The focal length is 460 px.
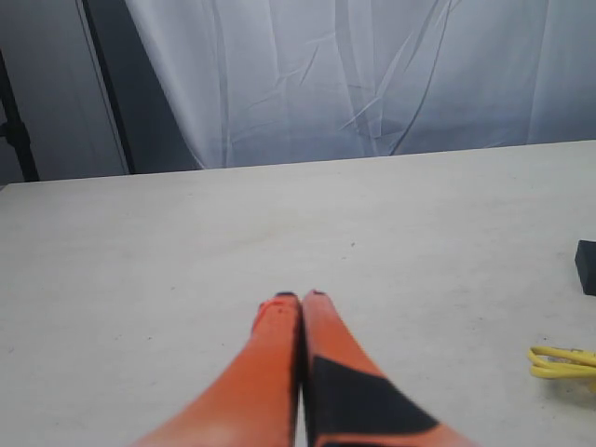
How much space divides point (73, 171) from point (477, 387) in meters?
0.965

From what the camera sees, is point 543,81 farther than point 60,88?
No

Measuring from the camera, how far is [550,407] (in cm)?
30.7

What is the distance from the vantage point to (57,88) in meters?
0.951

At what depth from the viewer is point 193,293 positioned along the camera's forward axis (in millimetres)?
443

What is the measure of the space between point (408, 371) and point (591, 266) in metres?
0.196

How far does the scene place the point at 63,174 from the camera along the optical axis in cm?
102.9

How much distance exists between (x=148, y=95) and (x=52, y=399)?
2.407 feet

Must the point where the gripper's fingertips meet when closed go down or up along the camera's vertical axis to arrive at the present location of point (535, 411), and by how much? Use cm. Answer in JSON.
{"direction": "down", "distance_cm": 10.5}

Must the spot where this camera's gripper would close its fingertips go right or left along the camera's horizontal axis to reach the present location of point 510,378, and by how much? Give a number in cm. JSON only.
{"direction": "right", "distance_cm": 15.1}

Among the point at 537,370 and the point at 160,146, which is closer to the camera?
the point at 537,370

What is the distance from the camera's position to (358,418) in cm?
6.5

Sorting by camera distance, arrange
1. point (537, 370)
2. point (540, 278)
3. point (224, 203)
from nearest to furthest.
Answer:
point (537, 370)
point (540, 278)
point (224, 203)

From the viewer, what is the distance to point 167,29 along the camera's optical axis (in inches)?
27.44

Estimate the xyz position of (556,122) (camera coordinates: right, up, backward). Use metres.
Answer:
(0.437, 0.135, -0.778)

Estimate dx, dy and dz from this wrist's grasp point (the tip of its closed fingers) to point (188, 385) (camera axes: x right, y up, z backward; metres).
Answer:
(-0.083, -0.105, -0.227)

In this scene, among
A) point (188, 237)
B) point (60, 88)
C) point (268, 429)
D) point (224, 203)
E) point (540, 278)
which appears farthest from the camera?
point (60, 88)

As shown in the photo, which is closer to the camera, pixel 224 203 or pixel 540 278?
pixel 540 278

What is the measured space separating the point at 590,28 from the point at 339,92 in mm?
393

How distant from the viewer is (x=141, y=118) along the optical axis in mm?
1005

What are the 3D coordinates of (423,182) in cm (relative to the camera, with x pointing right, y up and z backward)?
(16.9, 2.6, -61.1)

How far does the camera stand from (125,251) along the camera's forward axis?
51.8cm

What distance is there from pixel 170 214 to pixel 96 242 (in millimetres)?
93

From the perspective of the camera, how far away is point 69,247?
0.538m

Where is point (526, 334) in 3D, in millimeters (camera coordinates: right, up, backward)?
(181, -104, -364)

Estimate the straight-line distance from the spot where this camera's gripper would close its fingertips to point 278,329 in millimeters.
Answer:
27

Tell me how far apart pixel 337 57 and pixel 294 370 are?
0.688 meters
